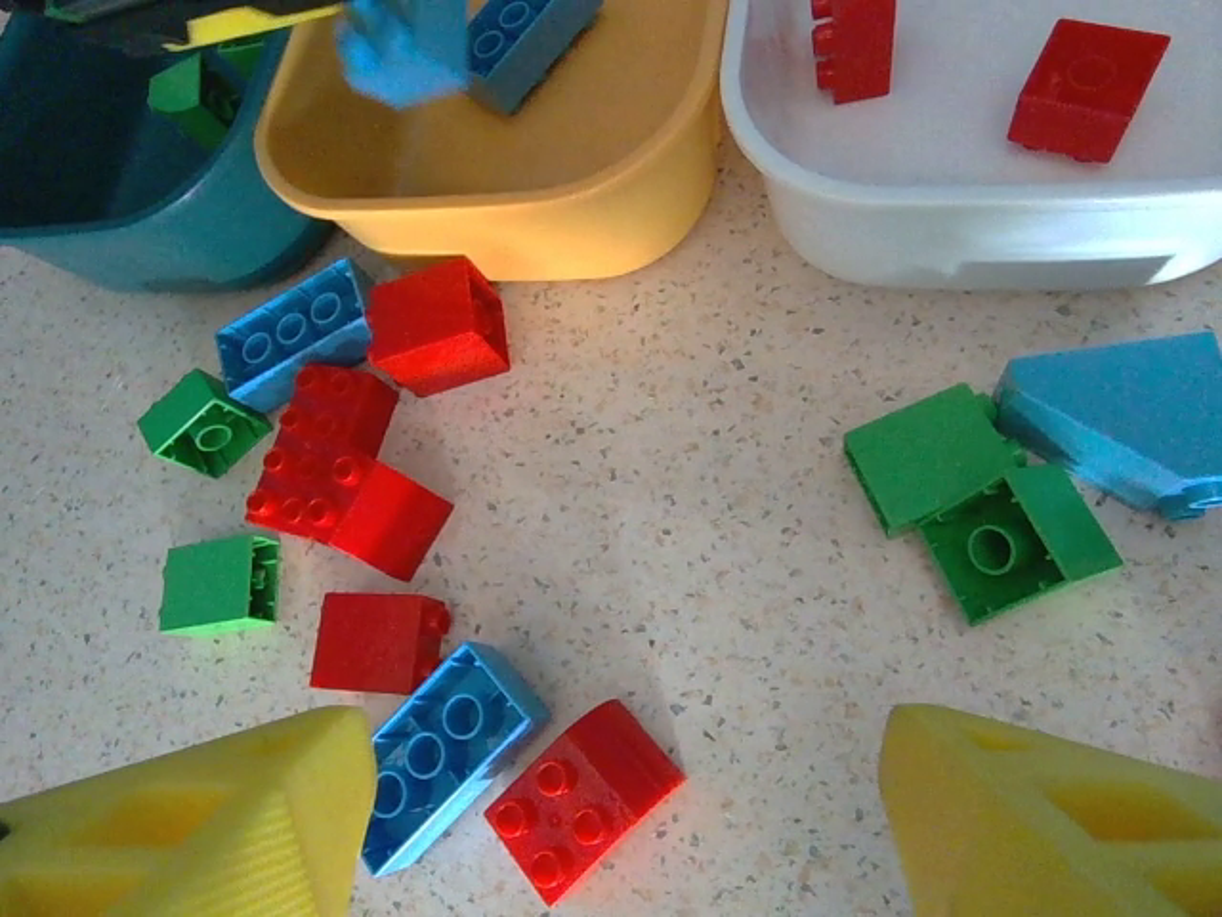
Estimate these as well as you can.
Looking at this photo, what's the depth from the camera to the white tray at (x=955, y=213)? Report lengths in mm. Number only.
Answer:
184
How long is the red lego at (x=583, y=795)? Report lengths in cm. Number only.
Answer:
5.0
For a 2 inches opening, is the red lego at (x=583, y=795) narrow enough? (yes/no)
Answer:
yes
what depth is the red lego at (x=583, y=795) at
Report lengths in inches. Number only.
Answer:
8.1
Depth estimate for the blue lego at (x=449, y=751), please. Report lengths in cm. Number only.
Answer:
21.8
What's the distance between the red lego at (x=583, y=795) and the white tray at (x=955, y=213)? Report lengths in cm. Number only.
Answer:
18.1
